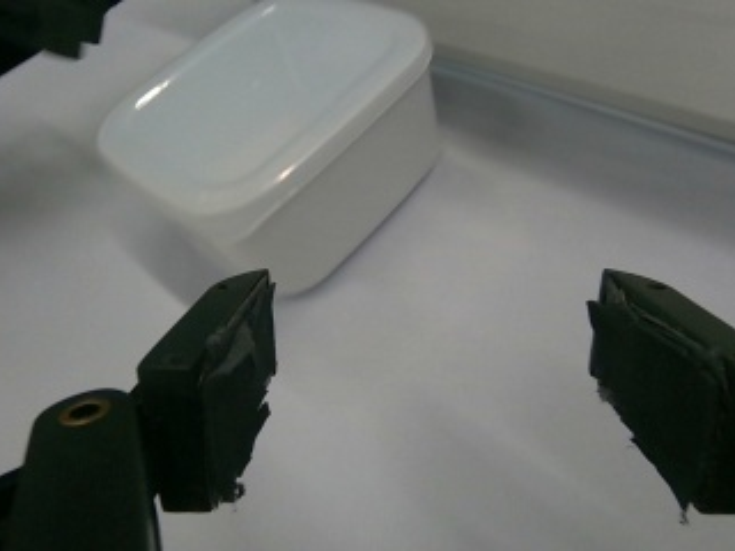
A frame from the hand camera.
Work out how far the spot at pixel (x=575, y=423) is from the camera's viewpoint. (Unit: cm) 16.0 cm
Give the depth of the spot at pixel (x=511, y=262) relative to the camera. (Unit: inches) 7.9 in
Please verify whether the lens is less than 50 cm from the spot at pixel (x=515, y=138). Yes
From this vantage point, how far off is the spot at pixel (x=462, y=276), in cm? 20.4 cm
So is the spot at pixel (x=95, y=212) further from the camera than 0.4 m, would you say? No
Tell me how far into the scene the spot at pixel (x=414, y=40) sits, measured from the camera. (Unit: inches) 7.6 in
